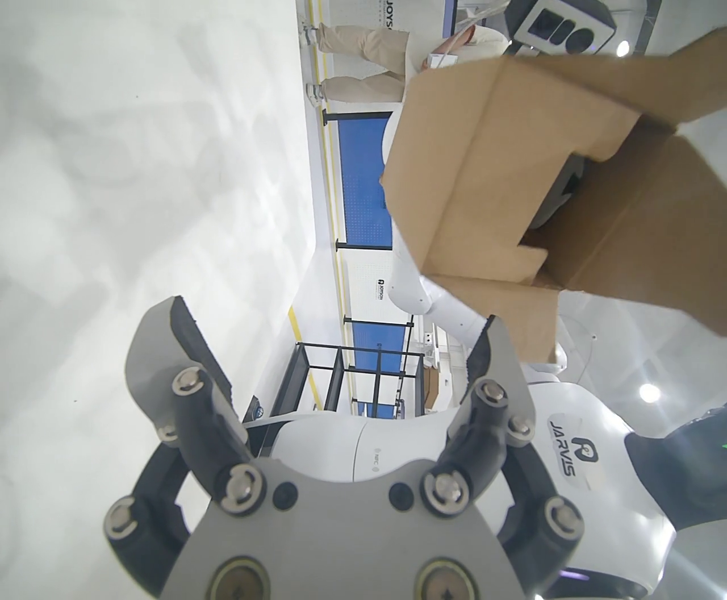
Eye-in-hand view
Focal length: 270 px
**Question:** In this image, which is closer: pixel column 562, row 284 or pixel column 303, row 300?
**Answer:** Pixel column 562, row 284

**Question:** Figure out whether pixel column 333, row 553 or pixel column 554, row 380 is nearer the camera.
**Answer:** Pixel column 333, row 553

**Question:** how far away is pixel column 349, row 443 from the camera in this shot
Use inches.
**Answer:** 19.8 inches

